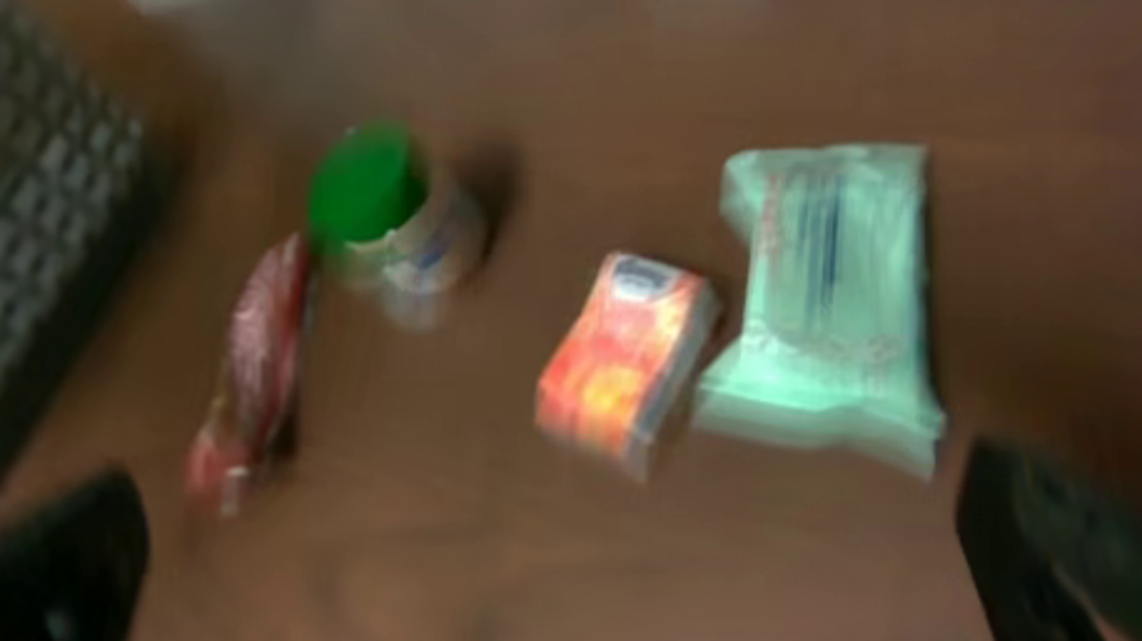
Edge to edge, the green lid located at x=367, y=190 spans 61 millimetres.
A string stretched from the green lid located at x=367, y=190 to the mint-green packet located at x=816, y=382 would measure 229 millimetres.
